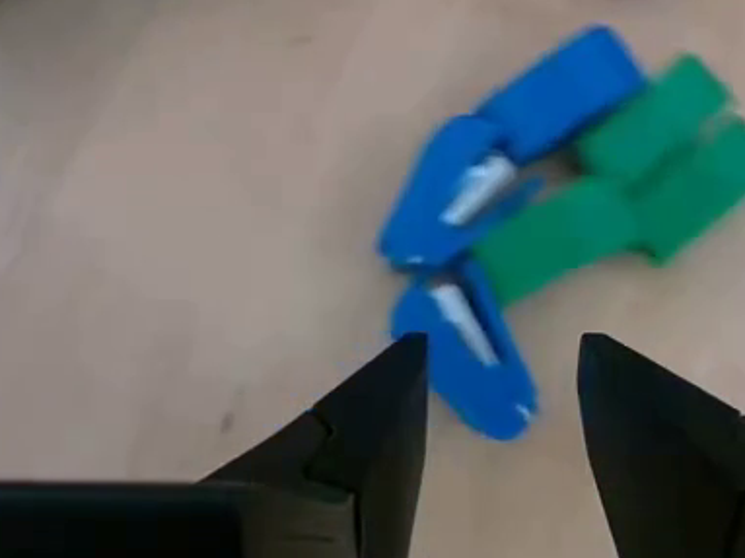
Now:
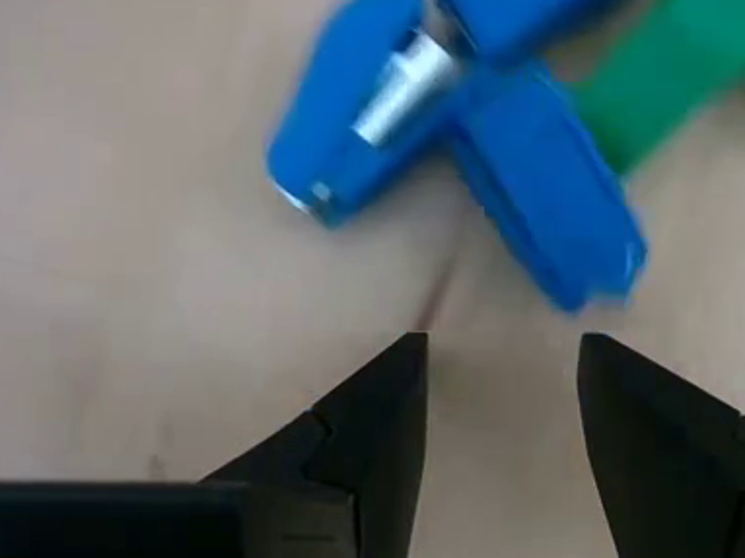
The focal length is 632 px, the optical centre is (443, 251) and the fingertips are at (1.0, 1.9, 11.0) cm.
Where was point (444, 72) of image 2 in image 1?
[507, 179]
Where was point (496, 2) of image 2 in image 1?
[526, 123]
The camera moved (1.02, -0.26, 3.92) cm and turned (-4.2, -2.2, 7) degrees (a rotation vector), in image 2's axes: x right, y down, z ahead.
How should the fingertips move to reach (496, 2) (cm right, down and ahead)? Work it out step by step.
Same point in image 1: (526, 123)
Lens distortion: small
Without the rotation = (526, 123) rotated by (4.2, 2.2, -7) degrees = (533, 62)
Parallax in y = 62 - 2 = 60 px
Pixels from centre = 62 - 251 = -189 px
Depth = (focal length · move down - pixels from centre · move ahead) / parallax = (632 · (-0.26) - (-189) · 3.92) / 60 = (-164.32 - (-740.88)) / 60 = 576.56 / 60 = 9.6 cm
Right of the camera = (x - centre x) · depth / focal length = (496 - 443) · 9.6 / 632 = 0.8 cm
Down from the camera = (y - centre y) · depth / focal length = (2 - 251) · 9.6 / 632 = -3.8 cm
Offset = (right, down, depth) - fingertips = (0.8, -3.8, 9.6) - (1.0, 1.9, 11.0) = (-0.2, -5.7, -1.4) cm
Between the fingers? no
